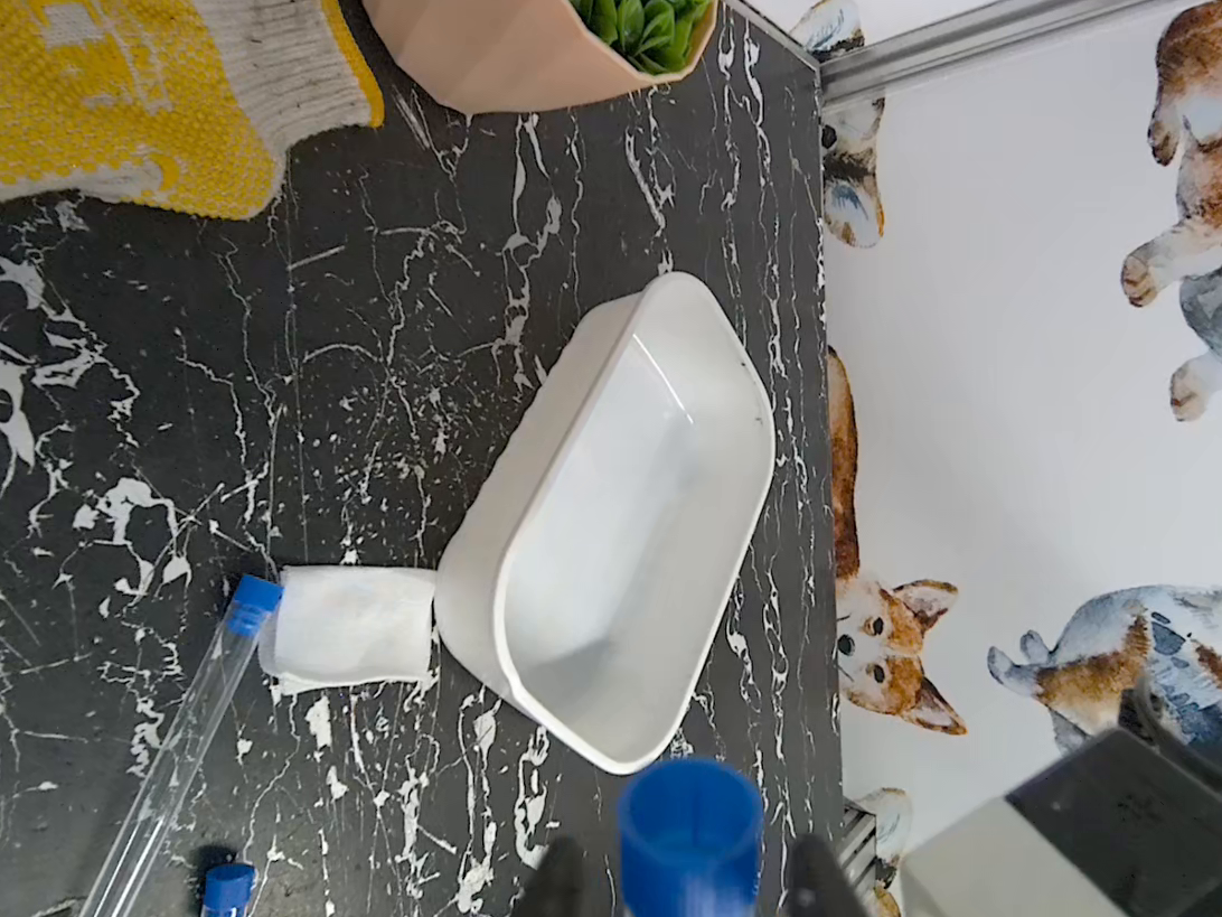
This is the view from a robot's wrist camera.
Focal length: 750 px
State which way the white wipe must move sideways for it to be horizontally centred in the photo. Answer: right
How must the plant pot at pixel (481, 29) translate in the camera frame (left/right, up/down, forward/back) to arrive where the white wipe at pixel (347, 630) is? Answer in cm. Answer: 6.2 to the left / 23.2 down / 1.6 forward
